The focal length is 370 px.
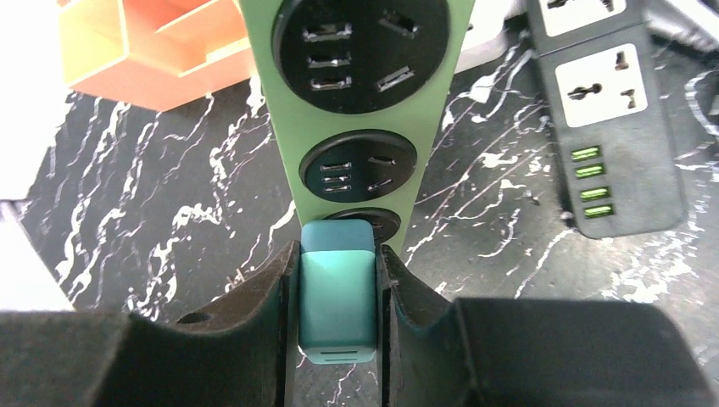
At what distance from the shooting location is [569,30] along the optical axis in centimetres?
19.0

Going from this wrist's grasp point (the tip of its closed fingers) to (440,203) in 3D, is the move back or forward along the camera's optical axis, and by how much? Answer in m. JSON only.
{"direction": "forward", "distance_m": 0.110}

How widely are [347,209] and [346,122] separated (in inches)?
1.78

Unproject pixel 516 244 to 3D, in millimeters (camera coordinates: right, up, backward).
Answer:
(102, -24, -239)

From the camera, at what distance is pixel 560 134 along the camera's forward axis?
19.7 cm

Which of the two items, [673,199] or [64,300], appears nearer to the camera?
[673,199]

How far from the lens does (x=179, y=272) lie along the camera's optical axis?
0.369 m

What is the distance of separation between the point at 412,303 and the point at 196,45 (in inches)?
12.18

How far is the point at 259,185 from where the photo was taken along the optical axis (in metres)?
0.325

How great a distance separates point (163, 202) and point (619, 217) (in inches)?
15.25

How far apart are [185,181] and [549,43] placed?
1.079 ft

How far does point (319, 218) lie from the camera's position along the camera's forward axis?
138 mm

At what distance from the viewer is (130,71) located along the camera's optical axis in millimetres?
284

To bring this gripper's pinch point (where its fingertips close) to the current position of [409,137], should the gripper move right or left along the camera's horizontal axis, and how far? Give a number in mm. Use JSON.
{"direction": "right", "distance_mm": 22}

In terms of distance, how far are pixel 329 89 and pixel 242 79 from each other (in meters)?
0.281

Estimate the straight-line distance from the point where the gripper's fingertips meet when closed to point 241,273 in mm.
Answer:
216

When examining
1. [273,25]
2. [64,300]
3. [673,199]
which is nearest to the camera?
[273,25]

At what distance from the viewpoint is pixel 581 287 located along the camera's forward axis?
224mm

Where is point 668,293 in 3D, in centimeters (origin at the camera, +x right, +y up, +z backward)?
(17.5, -4.9, -20.6)

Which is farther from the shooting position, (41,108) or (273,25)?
(41,108)

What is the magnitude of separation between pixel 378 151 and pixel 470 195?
0.163 meters

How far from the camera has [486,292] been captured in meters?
0.247

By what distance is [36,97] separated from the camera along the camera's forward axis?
48.0 cm

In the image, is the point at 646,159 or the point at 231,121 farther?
the point at 231,121

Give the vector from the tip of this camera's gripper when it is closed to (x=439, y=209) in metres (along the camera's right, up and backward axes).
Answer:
(0.064, 0.016, -0.110)

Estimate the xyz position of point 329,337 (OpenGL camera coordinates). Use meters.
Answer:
(-0.010, -0.041, -0.117)

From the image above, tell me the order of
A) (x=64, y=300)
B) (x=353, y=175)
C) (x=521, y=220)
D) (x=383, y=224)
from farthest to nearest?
1. (x=64, y=300)
2. (x=521, y=220)
3. (x=383, y=224)
4. (x=353, y=175)
